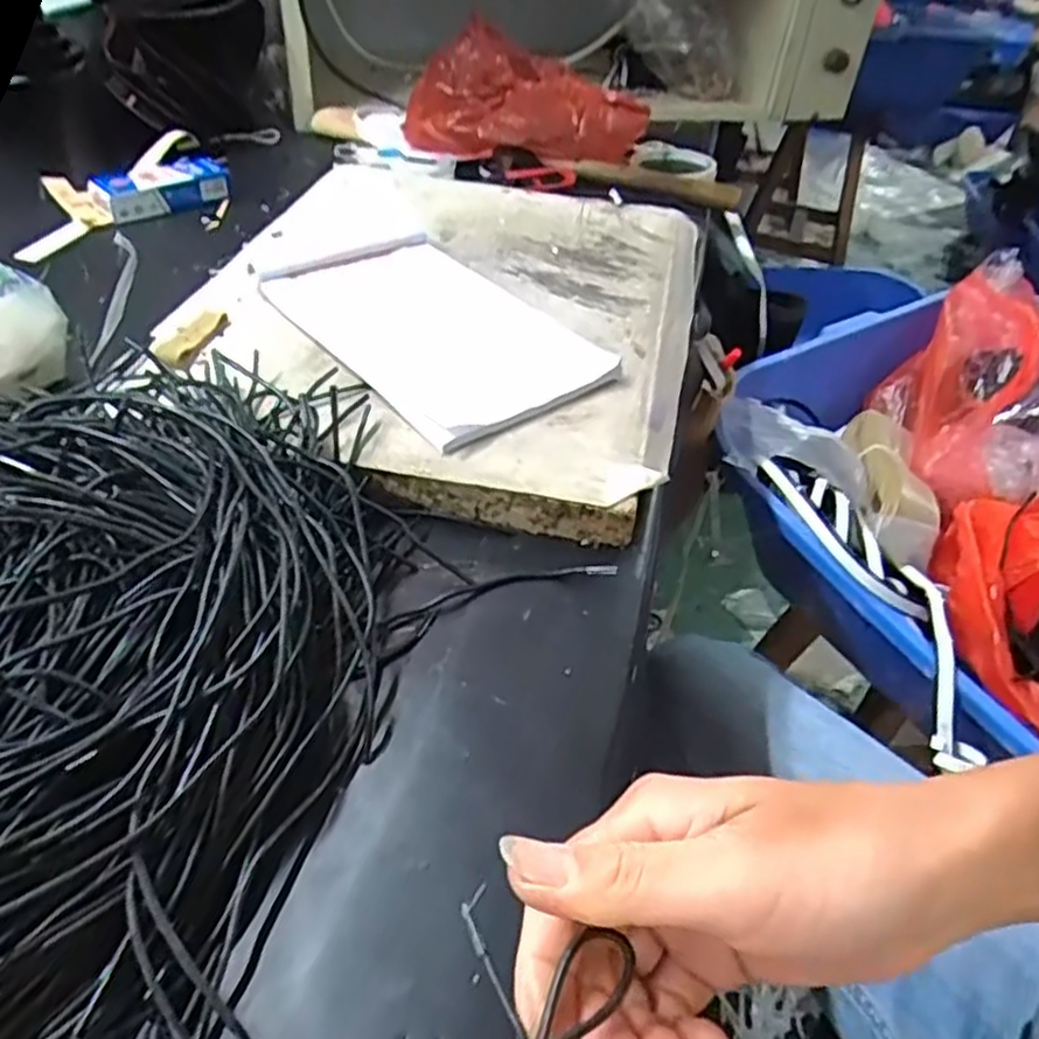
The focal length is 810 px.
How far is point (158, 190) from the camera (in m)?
0.66
